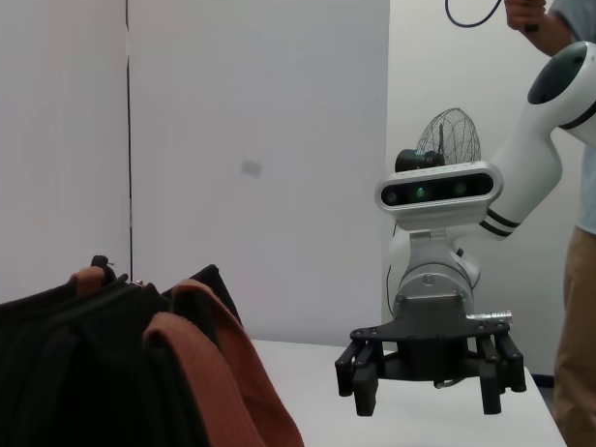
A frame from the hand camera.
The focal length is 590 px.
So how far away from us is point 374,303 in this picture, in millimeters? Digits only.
867

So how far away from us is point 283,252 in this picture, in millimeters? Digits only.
870

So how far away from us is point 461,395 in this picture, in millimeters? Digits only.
676

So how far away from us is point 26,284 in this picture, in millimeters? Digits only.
638

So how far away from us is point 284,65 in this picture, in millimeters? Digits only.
834

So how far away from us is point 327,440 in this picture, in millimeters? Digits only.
571

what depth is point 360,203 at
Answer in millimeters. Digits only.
850

